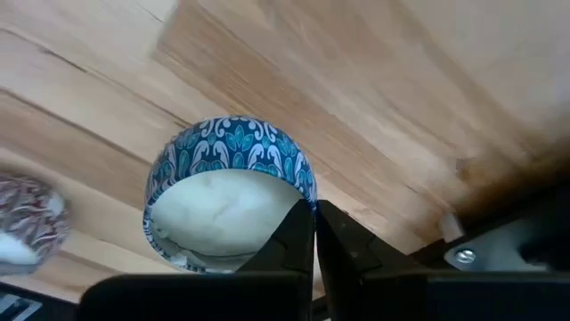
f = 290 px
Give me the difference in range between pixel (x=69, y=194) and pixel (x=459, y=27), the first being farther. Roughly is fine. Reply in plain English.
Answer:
That's about 7 centimeters.
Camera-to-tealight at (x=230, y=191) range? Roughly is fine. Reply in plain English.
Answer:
11 centimeters from the camera.
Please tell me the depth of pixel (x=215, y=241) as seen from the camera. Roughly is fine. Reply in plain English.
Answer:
Approximately 12 centimeters.
